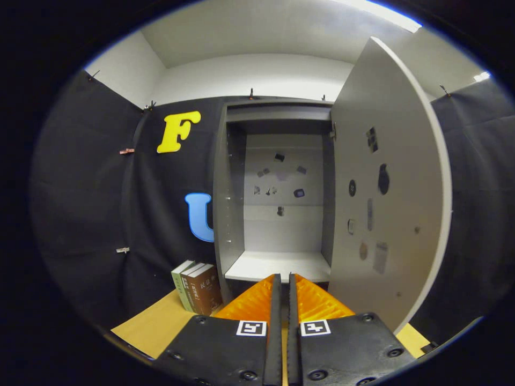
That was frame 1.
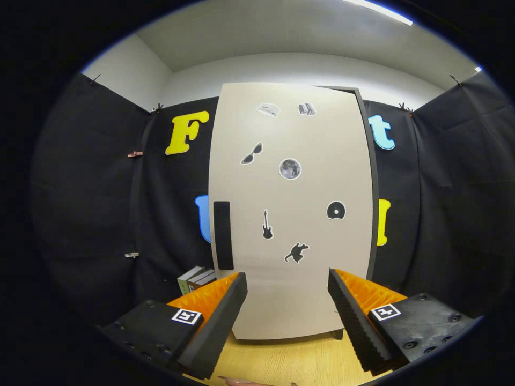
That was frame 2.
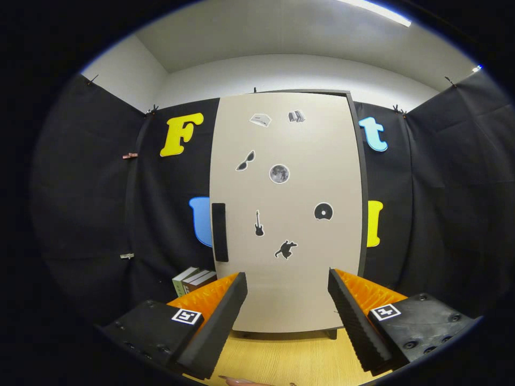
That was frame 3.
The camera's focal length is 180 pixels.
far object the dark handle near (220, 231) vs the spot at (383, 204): the spot at (383, 204)
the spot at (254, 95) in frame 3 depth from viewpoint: 45.9 centimeters
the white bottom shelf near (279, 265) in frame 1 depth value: 58.5 centimeters
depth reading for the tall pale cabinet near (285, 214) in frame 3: 42.1 centimeters
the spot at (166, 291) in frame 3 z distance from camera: 89.5 centimeters
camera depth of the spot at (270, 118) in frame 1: 53.1 centimeters
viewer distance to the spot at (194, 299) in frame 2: 10.0 centimeters
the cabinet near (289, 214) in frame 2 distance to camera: 37.8 centimeters
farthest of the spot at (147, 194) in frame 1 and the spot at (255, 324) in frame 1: the spot at (147, 194) in frame 1
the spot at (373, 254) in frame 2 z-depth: 34.6 centimeters
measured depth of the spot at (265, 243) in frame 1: 76.7 centimeters
